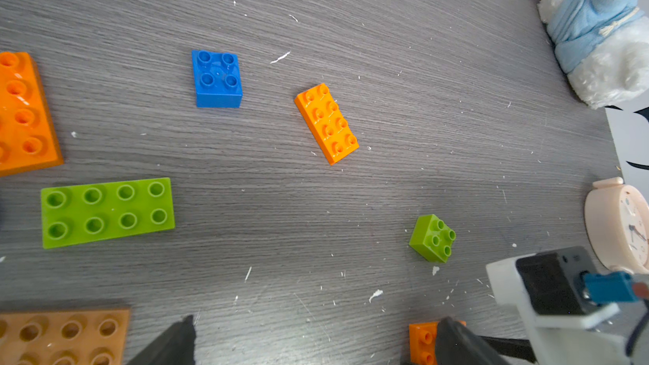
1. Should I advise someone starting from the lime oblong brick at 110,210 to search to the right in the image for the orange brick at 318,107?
yes
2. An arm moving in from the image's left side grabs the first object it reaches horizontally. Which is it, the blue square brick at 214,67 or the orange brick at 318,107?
the blue square brick
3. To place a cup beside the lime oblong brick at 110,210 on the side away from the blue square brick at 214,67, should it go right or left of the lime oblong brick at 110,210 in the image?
left
